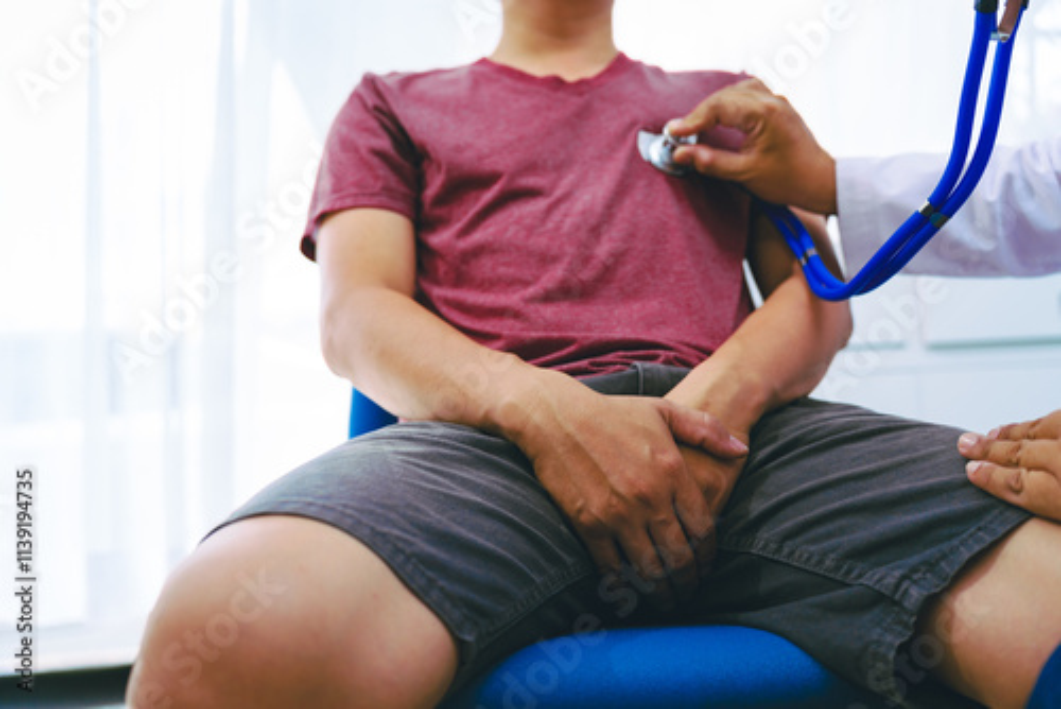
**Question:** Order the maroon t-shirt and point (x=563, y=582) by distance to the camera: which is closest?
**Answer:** point (x=563, y=582)

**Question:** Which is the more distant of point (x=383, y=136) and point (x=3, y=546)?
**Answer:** point (x=3, y=546)

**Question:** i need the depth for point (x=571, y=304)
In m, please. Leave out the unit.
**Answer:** 1.33

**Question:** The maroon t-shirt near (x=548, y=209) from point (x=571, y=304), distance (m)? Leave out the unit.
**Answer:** 0.12

